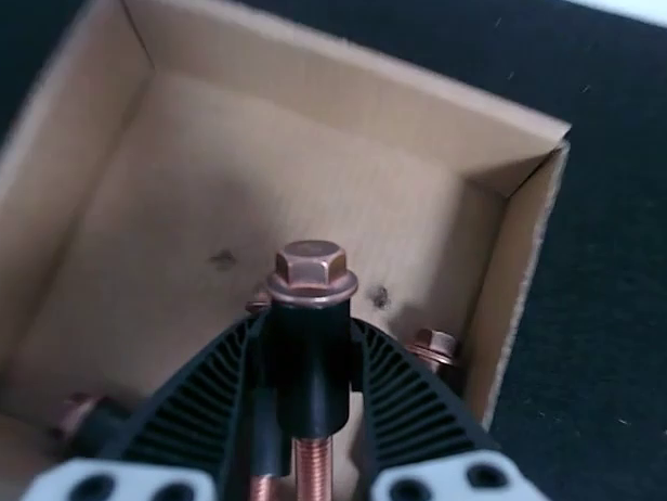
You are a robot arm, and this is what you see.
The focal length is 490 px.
Measure the black sleeve located at (x=304, y=363) to the surface at (x=341, y=145), straight line. Answer in meters.
Answer:
Looks like 0.104 metres.
Estimate the depth separation of the cardboard box located at (x=339, y=87) relative to the surface at (x=300, y=279). Answer in meters.
Answer:
My estimate is 0.055 metres.
What's the depth to the copper bolt located at (x=313, y=273)? Answer in meters.
Answer:
Close to 0.110 metres.
Give the range difference of the surface at (x=500, y=402) relative to the black sleeve located at (x=304, y=363). Answer in meters.
Answer:
Roughly 0.063 metres farther from the camera.
how far between the copper bolt located at (x=313, y=273) and the cardboard box located at (x=339, y=87)
Answer in meters.
Answer:
Approximately 0.083 metres.
Estimate how far from the lens the surface at (x=556, y=280) is. Answer in meters.
Answer:
0.188 metres, roughly.
